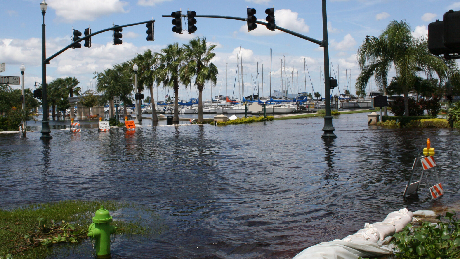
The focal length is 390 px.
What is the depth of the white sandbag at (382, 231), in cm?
574.6
